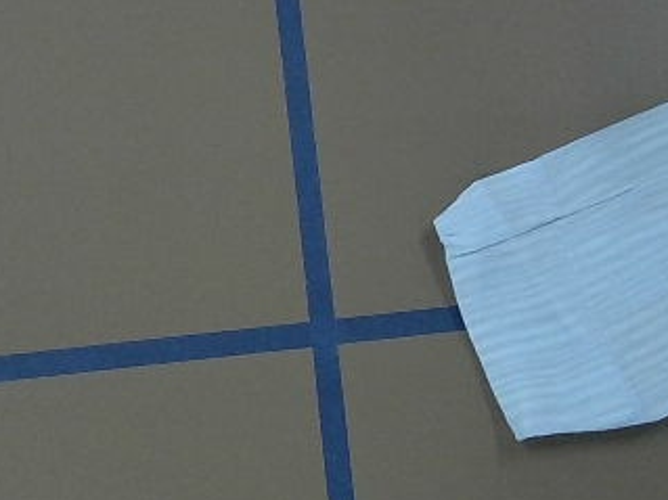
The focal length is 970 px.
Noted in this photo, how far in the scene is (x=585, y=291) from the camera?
1.250 ft

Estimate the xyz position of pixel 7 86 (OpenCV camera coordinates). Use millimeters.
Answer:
(-132, -66, 396)

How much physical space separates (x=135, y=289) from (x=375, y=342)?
96 mm

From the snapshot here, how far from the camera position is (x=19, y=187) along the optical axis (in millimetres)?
389

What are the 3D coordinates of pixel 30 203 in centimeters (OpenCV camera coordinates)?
(-12.0, -1.8, 38.8)

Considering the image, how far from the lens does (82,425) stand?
0.374m

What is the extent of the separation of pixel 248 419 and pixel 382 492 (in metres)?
0.058

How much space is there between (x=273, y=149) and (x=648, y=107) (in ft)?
0.508

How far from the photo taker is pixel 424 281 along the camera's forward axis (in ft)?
1.261

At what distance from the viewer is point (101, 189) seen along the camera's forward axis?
0.389m

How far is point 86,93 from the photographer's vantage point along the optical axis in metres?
0.396

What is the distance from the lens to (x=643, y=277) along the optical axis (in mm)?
382

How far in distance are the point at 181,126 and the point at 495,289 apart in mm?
141

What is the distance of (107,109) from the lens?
1.294ft

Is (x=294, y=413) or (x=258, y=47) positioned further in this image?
(x=258, y=47)

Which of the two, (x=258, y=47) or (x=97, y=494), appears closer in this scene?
(x=97, y=494)

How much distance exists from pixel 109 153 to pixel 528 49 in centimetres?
17.6

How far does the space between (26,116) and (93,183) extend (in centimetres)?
3.9

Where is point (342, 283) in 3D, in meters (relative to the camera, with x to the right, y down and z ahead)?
(0.003, 0.013, 0.384)

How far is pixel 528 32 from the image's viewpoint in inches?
15.82
